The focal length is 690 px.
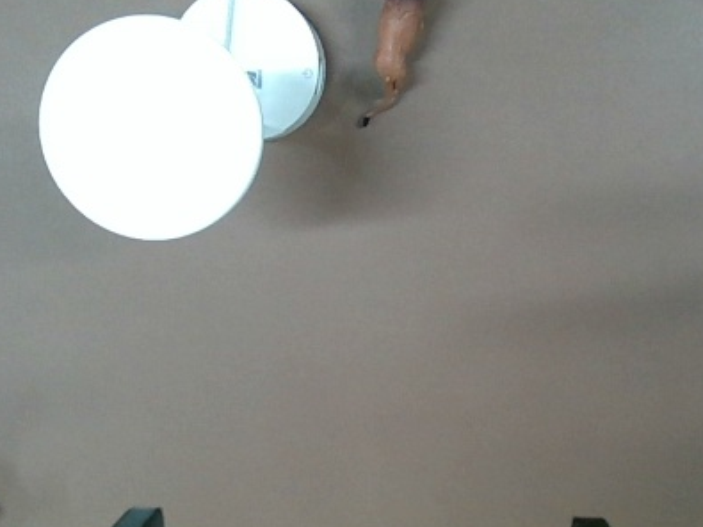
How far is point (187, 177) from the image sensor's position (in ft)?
1.25

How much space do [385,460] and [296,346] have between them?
0.14 m

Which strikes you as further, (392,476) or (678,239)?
(392,476)

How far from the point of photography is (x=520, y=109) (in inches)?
22.41

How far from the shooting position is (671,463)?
605mm

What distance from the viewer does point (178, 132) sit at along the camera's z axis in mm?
378

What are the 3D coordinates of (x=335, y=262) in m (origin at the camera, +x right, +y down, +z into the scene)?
(-0.013, 0.000, 0.606)

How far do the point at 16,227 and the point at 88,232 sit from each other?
2.49 inches

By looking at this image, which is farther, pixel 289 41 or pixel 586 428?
pixel 586 428

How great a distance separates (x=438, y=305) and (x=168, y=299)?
0.24 m

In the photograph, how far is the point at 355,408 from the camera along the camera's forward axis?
62.7 centimetres

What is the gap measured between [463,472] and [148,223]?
389 millimetres

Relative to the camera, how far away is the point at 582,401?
1.980 ft

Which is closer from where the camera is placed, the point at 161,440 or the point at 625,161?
the point at 625,161

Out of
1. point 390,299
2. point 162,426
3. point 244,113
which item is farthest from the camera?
point 162,426

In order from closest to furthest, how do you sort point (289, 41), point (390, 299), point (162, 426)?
point (289, 41), point (390, 299), point (162, 426)

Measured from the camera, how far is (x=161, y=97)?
1.234 feet

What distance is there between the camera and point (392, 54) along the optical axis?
522 millimetres

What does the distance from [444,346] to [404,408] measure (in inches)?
2.70

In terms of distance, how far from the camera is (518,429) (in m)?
0.61

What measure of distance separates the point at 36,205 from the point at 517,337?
43.5 cm

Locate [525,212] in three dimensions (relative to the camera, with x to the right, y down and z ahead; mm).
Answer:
(149, -43, 582)

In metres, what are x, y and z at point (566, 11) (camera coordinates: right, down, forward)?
(0.175, -0.204, 0.553)
